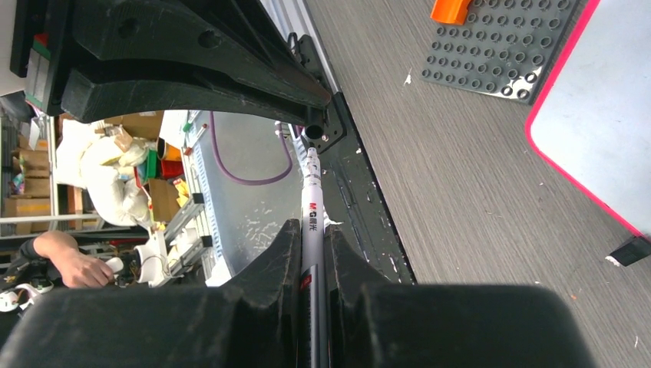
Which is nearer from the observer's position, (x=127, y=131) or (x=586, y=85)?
(x=586, y=85)

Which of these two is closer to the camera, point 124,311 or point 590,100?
point 124,311

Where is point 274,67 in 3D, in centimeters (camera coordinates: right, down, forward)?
(-2.4, -6.1, 16.7)

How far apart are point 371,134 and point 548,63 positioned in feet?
0.714

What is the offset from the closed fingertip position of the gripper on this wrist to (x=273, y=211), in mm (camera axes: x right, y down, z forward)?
(-87, 26, 483)

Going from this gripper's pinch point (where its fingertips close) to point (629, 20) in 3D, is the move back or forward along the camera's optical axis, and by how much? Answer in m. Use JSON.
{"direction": "forward", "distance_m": 0.029}

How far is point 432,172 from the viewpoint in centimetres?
39.8

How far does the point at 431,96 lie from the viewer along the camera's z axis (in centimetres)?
39.8

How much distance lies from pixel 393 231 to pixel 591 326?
217mm

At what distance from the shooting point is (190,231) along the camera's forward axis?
3.002 feet

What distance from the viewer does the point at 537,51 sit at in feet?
1.013

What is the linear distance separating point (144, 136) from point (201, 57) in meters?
3.194

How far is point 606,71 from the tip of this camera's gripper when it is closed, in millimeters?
208

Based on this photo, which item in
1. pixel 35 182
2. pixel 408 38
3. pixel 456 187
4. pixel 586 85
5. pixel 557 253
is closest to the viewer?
pixel 586 85

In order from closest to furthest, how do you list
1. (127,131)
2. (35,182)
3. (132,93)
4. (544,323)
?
(544,323)
(132,93)
(127,131)
(35,182)

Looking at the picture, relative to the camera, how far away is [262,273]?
3.47 inches

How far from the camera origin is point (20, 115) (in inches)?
22.76

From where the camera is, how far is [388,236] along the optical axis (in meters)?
0.444

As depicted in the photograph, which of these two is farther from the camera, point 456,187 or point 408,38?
point 408,38

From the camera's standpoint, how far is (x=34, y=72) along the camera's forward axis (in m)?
0.115

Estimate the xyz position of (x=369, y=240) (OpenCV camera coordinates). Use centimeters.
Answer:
(6.8, 7.3, 46.7)

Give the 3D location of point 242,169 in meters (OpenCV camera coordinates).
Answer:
(-0.171, -0.041, 0.717)

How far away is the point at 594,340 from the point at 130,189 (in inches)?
130.04

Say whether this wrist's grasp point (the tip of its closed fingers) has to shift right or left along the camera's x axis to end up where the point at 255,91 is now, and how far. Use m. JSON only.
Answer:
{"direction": "left", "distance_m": 0.031}

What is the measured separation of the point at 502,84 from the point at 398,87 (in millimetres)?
131

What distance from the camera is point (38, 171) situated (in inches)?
127.38

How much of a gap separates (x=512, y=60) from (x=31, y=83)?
0.369 meters
